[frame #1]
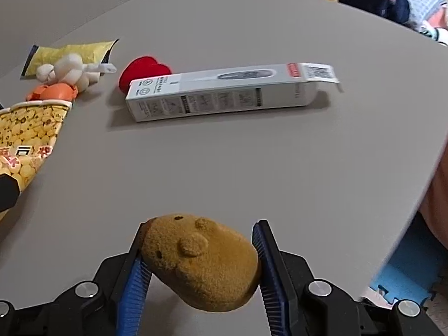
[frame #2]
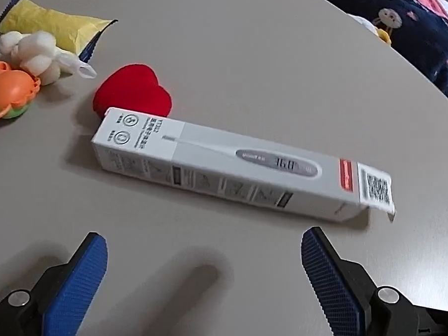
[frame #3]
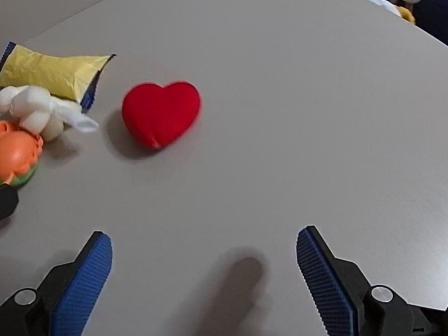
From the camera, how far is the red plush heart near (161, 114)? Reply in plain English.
From the lens, the red plush heart near (161, 114) is about 16.9 cm away.
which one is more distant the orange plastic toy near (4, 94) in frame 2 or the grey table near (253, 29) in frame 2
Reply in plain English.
Of the orange plastic toy near (4, 94) in frame 2 and the grey table near (253, 29) in frame 2, the camera is farther from the grey table.
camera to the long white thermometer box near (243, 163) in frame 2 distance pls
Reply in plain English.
From the look of it, the long white thermometer box near (243, 163) in frame 2 is 14.7 cm from the camera.
